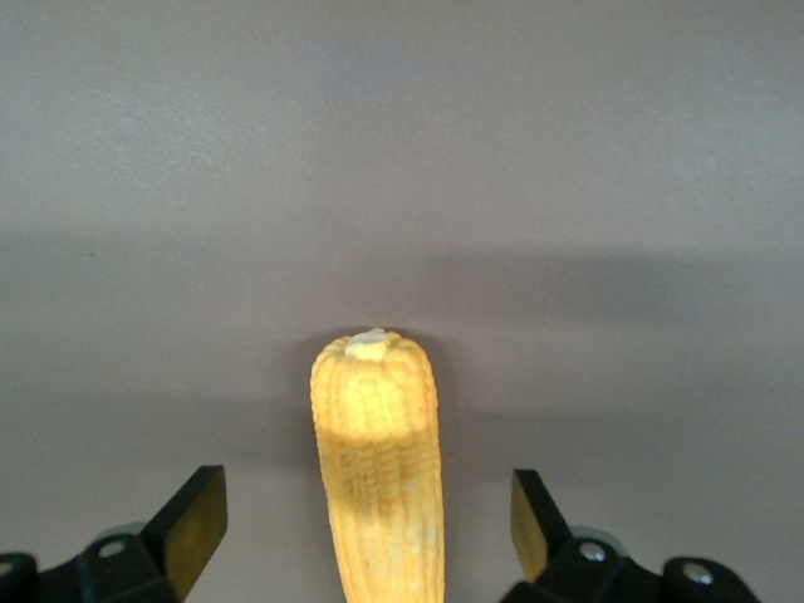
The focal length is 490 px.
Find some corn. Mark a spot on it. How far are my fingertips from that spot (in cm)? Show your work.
Where the fingertips would meet: pixel (373, 480), depth ≈ 16.4 cm
Corn: pixel (372, 383), depth ≈ 17.7 cm
Forward = object depth − fingertip depth = 17.7 − 16.4 = 1.3 cm
Right of the fingertips ≈ -0.1 cm
Down from the fingertips ≈ -3.0 cm
Straight-line distance = √(forward² + right² + down²) = √(1.3² + (-0.1)² + (-3.0)²) = 3.3 cm
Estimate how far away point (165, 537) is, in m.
0.113
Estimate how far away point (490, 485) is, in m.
0.228
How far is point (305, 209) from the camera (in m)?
0.202
